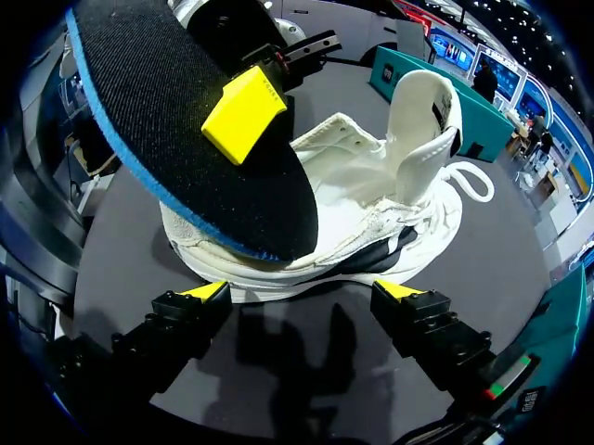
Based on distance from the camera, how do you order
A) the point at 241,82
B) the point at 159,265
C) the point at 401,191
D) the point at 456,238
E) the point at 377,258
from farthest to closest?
the point at 456,238
the point at 159,265
the point at 377,258
the point at 401,191
the point at 241,82

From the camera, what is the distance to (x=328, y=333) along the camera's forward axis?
148 millimetres

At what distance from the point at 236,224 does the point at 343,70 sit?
2.479ft

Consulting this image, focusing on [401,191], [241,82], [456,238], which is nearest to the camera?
[241,82]

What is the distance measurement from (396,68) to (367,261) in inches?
19.82

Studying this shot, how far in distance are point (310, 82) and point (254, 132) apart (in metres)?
0.52

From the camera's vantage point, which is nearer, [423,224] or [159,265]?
[423,224]

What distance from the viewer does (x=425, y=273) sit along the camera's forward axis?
181 millimetres

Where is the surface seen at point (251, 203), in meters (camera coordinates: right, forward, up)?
(-0.020, 0.075, 0.004)

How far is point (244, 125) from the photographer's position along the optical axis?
6.7 centimetres

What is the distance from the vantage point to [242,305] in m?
0.16

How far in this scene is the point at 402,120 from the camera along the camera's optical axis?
103 millimetres

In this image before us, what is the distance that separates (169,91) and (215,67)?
1.62 inches

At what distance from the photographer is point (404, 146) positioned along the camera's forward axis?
0.379 ft

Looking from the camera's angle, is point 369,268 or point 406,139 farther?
point 369,268

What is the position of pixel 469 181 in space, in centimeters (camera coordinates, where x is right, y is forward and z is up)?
(32.9, 27.9, 6.3)

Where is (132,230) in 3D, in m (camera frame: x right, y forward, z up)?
(-0.220, 0.186, -0.022)

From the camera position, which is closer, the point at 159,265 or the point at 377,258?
the point at 377,258

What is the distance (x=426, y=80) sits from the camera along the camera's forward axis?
0.231 feet

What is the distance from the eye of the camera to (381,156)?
0.13m

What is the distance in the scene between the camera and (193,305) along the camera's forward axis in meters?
0.07

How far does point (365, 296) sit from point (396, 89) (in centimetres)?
17.1

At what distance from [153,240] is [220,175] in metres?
0.19
